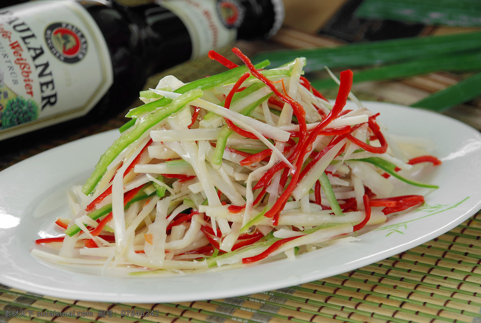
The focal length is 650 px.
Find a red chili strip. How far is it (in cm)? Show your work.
Pixel: (309, 142)
Edge pixels: (273, 224), (351, 71)
Span in the image = sqrt((351 - 273)**2 + (224 - 71)**2) = 172 px
Actual span ~ 8.0 cm
Depth = focal length * actual span / span in the image = 650 * 8.0 / 172 = 30.2 cm
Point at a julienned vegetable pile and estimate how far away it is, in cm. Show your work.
Pixel: (234, 175)
Edge pixels: (32, 250), (410, 140)
Span in the image = sqrt((410 - 32)**2 + (250 - 140)**2) = 394 px
Actual span ~ 18.4 cm
Depth = focal length * actual span / span in the image = 650 * 18.4 / 394 = 30.4 cm
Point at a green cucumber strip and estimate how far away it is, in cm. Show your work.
Pixel: (195, 86)
Edge pixels: (125, 115), (267, 59)
Span in the image = sqrt((267 - 125)**2 + (115 - 59)**2) = 153 px
Actual span ~ 7.2 cm
Depth = focal length * actual span / span in the image = 650 * 7.2 / 153 = 30.6 cm
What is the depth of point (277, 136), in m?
0.301
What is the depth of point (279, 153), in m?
0.295
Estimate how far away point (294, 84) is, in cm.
31.8
